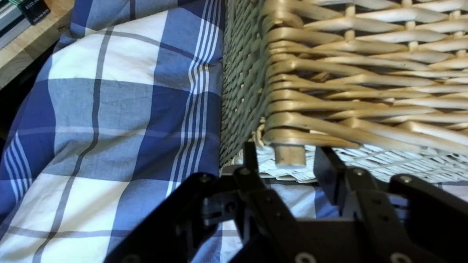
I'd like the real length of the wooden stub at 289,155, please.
The estimated length of the wooden stub at 289,155 is 1.8 cm.
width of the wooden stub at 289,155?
Width-wise, the wooden stub at 289,155 comes in at 1.2 cm.
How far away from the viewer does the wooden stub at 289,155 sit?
The wooden stub at 289,155 lies at roughly 15.4 cm from the camera.
